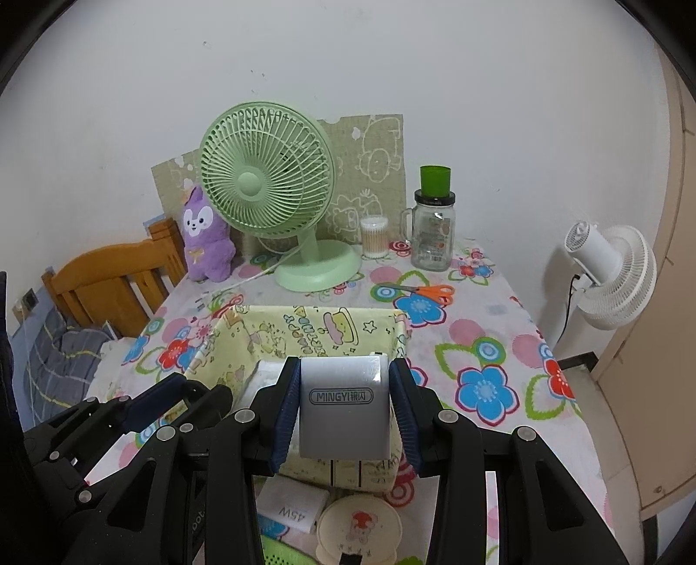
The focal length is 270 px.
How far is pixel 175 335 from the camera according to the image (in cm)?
40.7

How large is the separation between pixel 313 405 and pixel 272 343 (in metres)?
0.216

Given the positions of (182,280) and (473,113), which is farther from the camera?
(182,280)

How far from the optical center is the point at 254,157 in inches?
11.55

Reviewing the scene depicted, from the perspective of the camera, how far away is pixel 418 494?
19.1 cm

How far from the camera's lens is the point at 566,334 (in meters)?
0.829

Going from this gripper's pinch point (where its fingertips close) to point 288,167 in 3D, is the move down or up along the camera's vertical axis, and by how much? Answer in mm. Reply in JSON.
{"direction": "up", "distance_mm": 199}

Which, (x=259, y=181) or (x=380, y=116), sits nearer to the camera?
(x=259, y=181)

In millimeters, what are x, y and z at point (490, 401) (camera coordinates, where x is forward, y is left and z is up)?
(255, -164, -118)

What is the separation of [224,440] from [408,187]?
1.853 ft

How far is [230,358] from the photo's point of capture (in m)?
0.276

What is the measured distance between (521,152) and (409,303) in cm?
46.0

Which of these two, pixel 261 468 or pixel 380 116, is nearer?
pixel 261 468

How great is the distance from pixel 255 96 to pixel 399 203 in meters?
0.387

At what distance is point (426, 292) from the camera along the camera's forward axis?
0.426 m

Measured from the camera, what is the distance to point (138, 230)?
56.8cm

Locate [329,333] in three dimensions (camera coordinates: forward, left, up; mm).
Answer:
(281, 17, -37)

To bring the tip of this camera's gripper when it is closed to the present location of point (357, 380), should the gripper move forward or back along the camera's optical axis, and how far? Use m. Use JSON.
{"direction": "back", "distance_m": 0.024}

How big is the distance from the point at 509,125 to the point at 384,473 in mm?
653

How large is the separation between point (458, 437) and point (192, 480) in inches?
3.22

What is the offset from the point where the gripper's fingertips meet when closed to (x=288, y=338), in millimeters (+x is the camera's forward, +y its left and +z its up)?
(165, 66, -10)

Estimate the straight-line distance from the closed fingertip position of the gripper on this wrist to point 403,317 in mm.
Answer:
132

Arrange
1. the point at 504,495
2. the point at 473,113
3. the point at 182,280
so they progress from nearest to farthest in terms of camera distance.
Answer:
1. the point at 504,495
2. the point at 473,113
3. the point at 182,280

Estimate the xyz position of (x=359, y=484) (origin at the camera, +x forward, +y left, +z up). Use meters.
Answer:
(0.178, -0.011, -0.151)

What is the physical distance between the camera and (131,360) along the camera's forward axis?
36.1cm

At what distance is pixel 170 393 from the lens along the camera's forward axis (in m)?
0.130

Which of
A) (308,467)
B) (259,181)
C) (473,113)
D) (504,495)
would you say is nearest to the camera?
(504,495)
